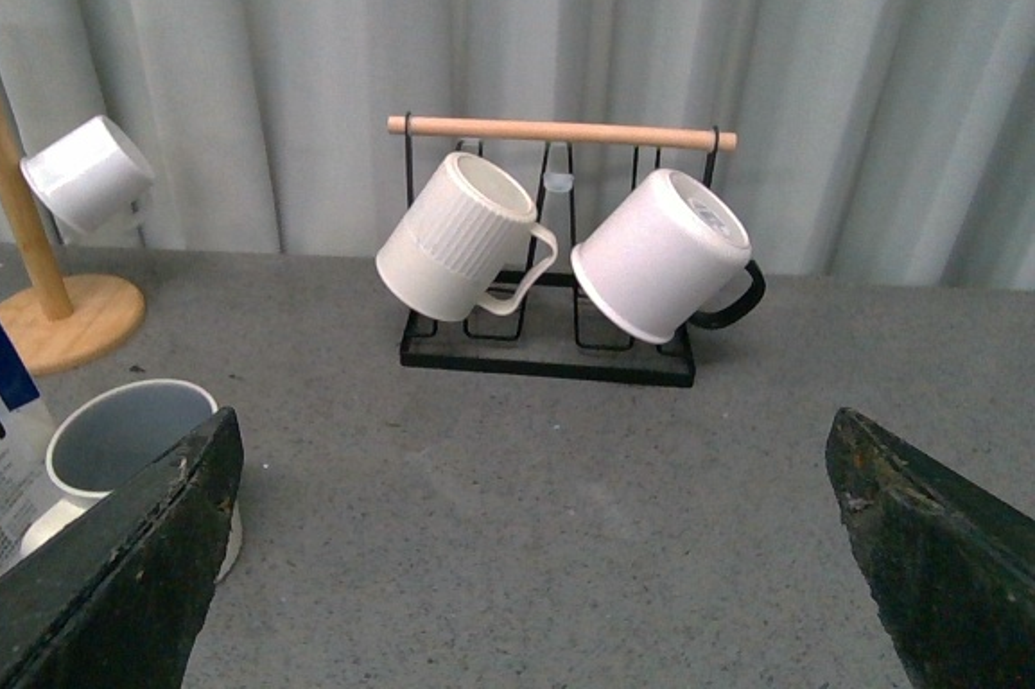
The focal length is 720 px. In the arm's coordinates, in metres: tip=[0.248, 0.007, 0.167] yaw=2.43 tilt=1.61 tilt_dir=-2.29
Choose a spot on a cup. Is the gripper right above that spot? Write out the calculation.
Cup: pixel (130, 440)
Where the gripper would land: below the picture
Gap right in the picture ≈ -0.196 m
Gap up in the picture ≈ 0.223 m
Picture right, in the arm's axes = (cos(yaw), sin(yaw)) = (cos(2.43), sin(2.43)) = (-0.757, 0.653)
Picture up, in the arm's axes = (-sin(yaw), cos(yaw)) = (-0.653, -0.757)
Move = gap right · picture right + gap up · picture up = -0.196 · (-0.757, 0.653) + 0.223 · (-0.653, -0.757) = (0.003, -0.297) m
Goal = tip + move = (0.248, 0.007) + (0.003, -0.297) = (0.251, -0.290) m
Distance to move = √(0.003² + (-0.297)²) = 0.297 m
Lined up (within 0.02 m)? 0.297 ≥ 0.02, so no
